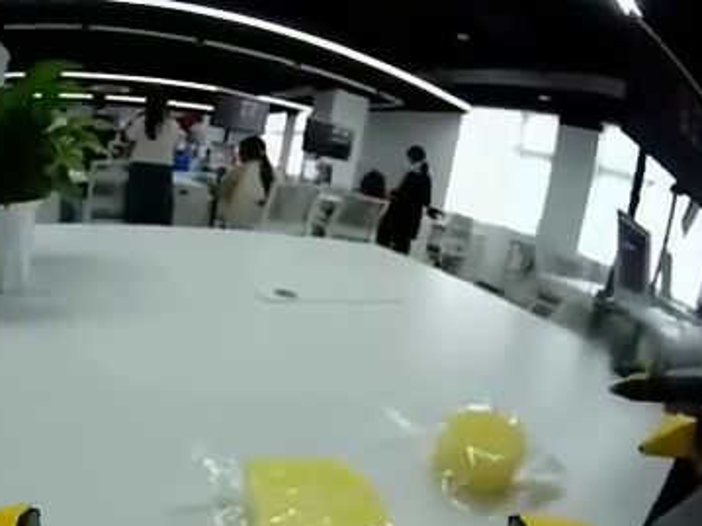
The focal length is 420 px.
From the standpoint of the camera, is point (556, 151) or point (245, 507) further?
point (556, 151)

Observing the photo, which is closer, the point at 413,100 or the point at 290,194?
the point at 290,194

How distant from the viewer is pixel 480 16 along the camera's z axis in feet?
10.530

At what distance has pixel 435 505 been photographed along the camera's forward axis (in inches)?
10.45

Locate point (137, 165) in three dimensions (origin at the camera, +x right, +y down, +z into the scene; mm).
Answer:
(-1406, -709, 2493)

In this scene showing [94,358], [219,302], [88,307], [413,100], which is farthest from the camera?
[413,100]

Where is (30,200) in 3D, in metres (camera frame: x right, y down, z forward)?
(-0.418, -0.101, 0.427)

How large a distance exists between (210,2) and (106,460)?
14.452 feet

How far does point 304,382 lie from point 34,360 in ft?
0.895

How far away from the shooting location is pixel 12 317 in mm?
354

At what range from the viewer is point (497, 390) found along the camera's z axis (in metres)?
0.501

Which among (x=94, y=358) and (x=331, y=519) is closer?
(x=331, y=519)

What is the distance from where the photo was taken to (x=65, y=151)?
461 mm

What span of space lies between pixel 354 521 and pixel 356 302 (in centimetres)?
54.6

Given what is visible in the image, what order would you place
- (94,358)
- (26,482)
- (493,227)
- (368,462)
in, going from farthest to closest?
(493,227) > (94,358) > (368,462) > (26,482)

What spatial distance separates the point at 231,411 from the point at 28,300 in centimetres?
33.1

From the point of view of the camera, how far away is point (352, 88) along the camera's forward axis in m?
6.328

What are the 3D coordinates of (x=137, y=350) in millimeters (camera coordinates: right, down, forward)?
(-215, 87, 374)

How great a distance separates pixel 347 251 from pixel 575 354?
0.701 metres

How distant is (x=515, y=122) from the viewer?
5.261 meters

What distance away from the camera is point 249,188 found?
108.62 inches

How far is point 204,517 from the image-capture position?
20.2 centimetres

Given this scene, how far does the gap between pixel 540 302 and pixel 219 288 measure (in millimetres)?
2310
